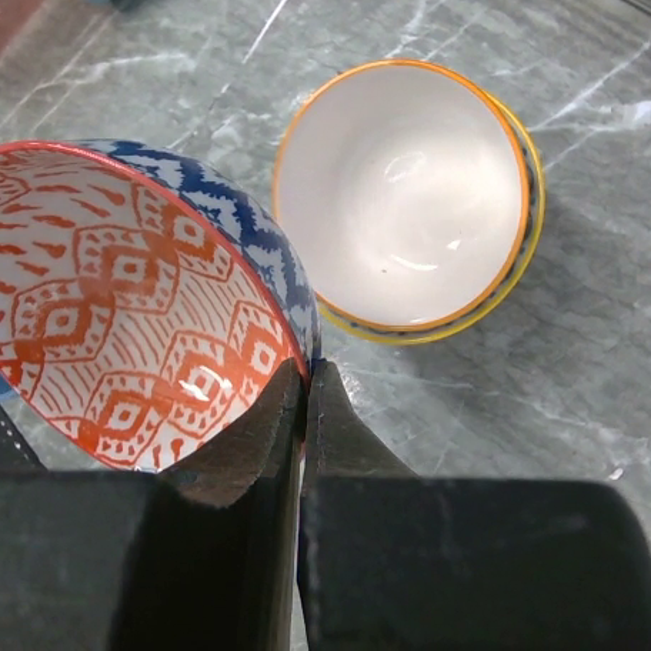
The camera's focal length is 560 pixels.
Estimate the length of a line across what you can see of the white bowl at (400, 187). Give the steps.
True span ≈ 11.1 cm
Opposite edges: (343, 75), (466, 311)
Span in the image = √((466 − 343)² + (311 − 75)²) = 266 px
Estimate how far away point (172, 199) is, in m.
0.12
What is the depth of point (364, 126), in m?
0.25
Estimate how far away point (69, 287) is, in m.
0.18
